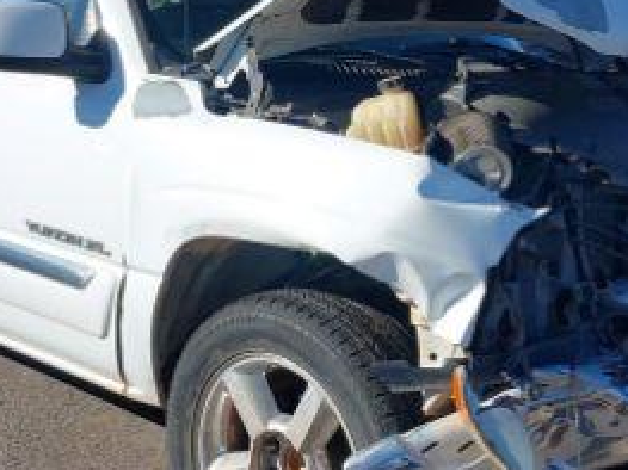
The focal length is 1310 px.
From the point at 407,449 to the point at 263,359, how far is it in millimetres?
602

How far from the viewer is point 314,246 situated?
3.11 m

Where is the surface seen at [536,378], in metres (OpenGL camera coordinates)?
(0.49, -0.31, -2.91)

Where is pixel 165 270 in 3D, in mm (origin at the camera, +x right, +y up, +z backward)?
(-409, -98, -3625)

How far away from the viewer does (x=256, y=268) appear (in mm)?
3816

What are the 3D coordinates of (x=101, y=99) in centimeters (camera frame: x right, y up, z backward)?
(-61, 39, -377)

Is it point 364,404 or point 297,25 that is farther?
point 297,25

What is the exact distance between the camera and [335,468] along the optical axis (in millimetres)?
3390

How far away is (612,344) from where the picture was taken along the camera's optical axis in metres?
3.25

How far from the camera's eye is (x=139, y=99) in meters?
3.67

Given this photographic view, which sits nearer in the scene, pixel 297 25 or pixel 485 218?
pixel 485 218

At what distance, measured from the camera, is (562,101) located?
12.5 ft

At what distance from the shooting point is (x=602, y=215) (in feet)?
11.4

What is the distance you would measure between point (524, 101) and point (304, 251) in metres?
0.80

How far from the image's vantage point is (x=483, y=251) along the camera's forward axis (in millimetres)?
2899

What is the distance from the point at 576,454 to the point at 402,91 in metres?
1.07

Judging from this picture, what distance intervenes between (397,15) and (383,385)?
1.47 metres

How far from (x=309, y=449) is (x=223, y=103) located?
951 millimetres

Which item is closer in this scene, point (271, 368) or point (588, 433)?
point (588, 433)

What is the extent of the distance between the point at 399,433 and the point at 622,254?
0.88 metres

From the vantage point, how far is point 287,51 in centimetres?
386
